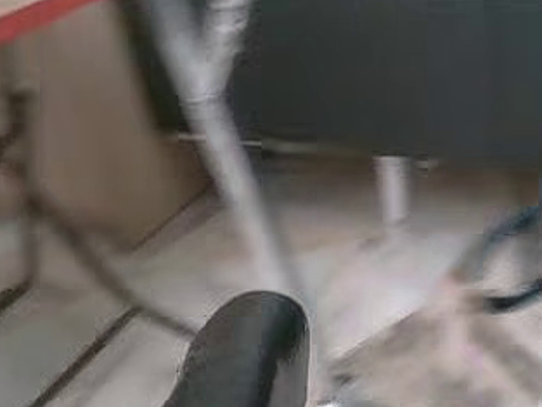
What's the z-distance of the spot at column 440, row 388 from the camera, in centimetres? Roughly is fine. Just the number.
110
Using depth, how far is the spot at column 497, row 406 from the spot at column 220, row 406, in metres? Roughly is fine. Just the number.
1.08
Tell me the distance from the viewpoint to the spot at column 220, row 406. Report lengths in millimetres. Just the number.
68
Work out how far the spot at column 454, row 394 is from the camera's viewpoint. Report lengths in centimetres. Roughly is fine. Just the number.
109
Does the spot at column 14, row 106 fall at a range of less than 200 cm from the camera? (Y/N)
Y
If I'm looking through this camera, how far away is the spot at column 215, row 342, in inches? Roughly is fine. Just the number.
3
